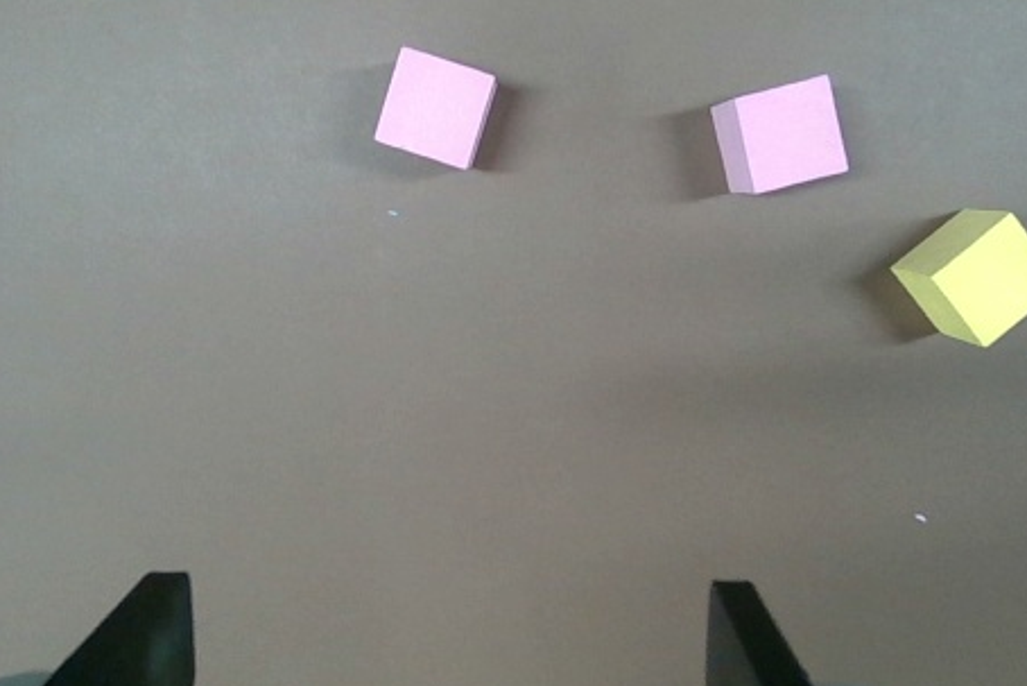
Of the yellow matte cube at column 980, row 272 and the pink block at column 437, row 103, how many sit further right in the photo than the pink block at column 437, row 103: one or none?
one
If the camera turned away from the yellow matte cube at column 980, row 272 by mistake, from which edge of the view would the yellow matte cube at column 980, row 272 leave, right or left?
right
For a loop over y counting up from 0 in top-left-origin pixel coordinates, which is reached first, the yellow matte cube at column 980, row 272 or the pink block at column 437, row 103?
the pink block
